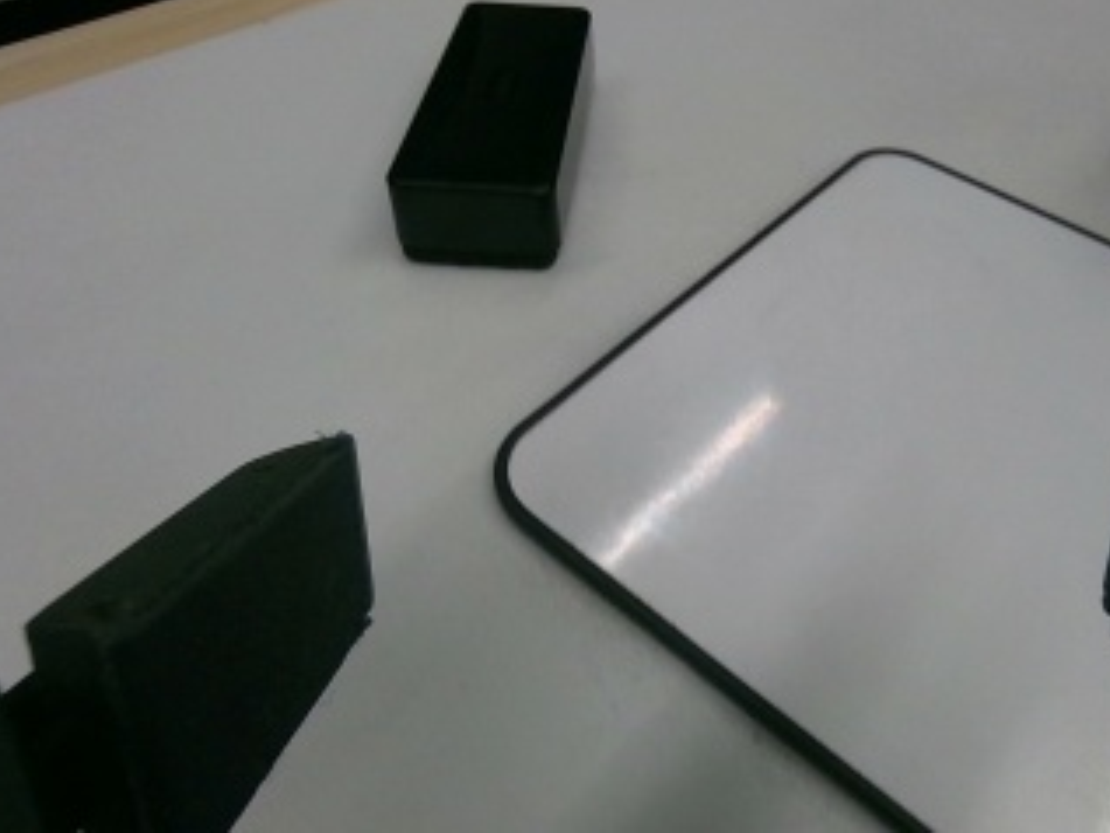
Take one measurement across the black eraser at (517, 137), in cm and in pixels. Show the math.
Physical size ≈ 5.1 cm
Endpoints: (416, 120), (575, 147)
Size in pixels = √((575 − 416)² + (147 − 120)²) = 161 px
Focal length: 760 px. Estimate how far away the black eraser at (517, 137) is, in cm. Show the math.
Distance = focal length × physical size / size in pixels = 760 × 5.1 / 161 = 24.1 cm
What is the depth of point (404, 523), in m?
0.180
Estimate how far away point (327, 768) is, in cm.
14.6
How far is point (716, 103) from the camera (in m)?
0.308
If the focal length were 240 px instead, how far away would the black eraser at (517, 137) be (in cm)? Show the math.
Distance = focal length × physical size / size in pixels = 240 × 5.1 / 161 = 7.6 cm
